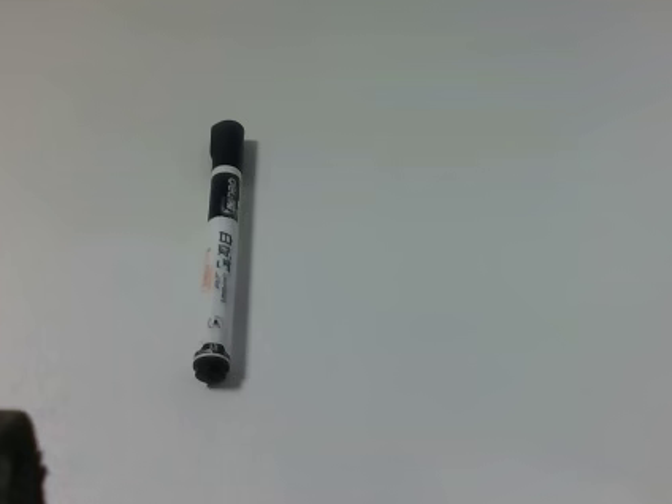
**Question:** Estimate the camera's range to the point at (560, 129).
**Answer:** The camera is 495mm from the point at (560, 129).

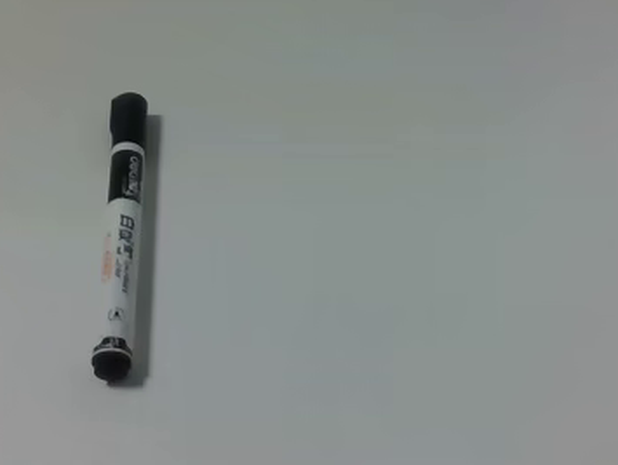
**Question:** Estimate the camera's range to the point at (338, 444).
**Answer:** The camera is 390mm from the point at (338, 444).

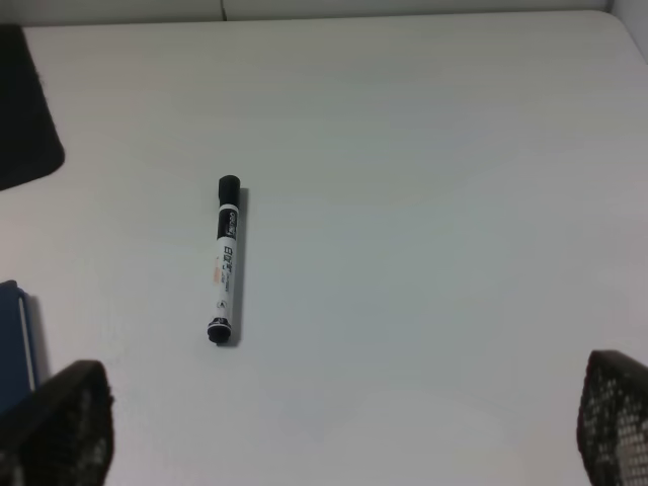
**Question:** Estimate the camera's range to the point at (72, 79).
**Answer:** The camera is 588mm from the point at (72, 79).

